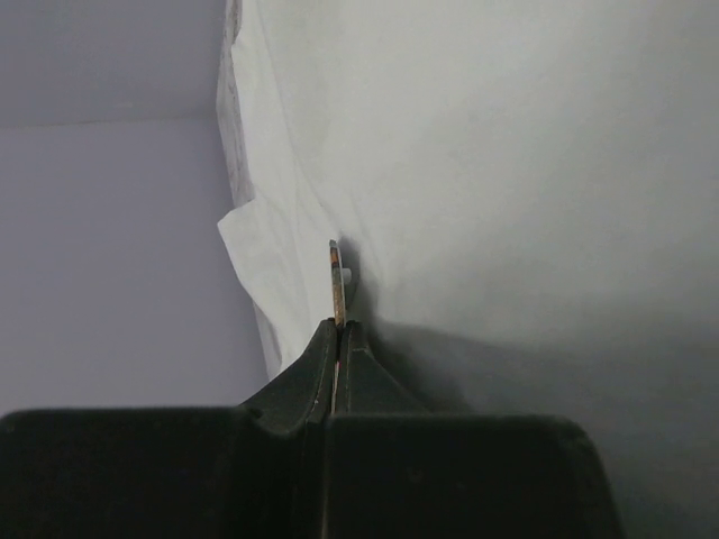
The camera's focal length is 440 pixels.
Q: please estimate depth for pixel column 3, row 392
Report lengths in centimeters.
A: about 48.0 cm
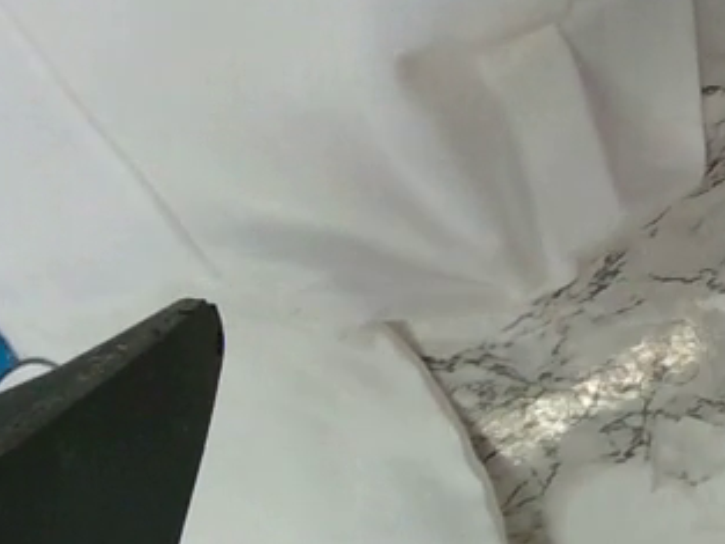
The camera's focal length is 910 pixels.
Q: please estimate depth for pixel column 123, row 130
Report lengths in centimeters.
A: about 26.4 cm
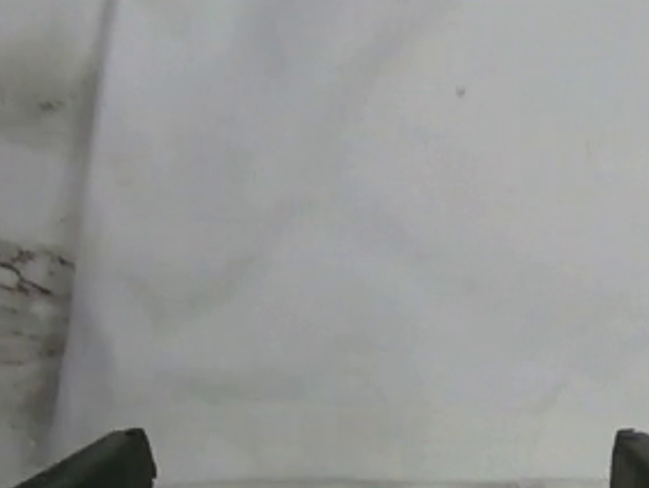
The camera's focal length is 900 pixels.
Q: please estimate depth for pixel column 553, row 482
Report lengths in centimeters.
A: about 28.6 cm
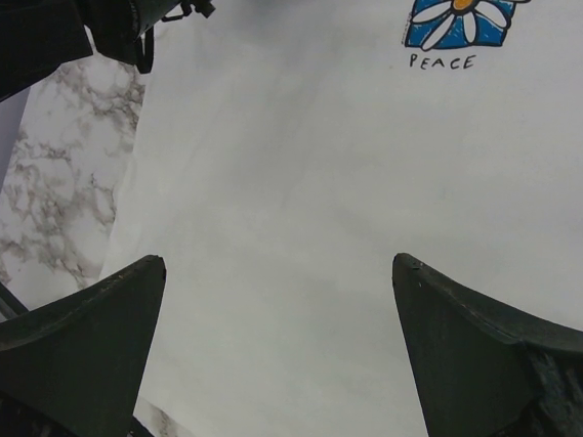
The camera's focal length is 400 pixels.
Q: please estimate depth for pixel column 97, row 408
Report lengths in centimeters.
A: about 9.9 cm
